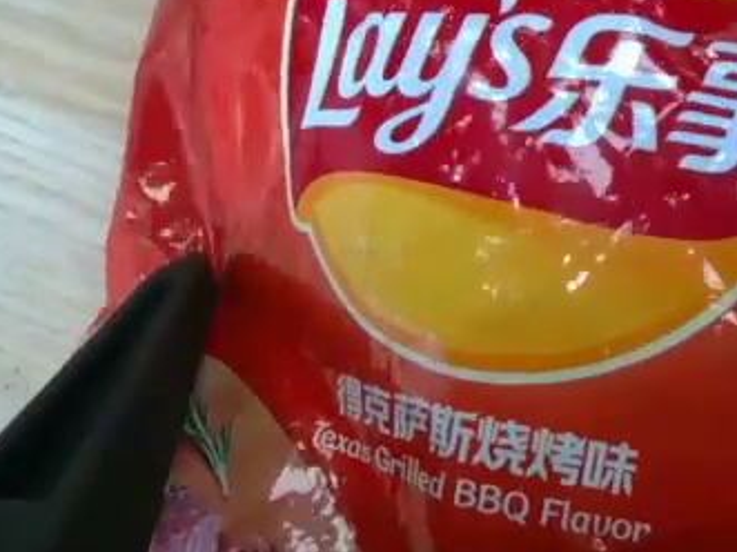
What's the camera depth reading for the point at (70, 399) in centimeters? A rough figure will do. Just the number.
9
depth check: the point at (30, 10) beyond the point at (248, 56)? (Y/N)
Y
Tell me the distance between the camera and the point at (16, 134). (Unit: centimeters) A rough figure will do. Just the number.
18
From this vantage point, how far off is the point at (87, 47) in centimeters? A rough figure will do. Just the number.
19
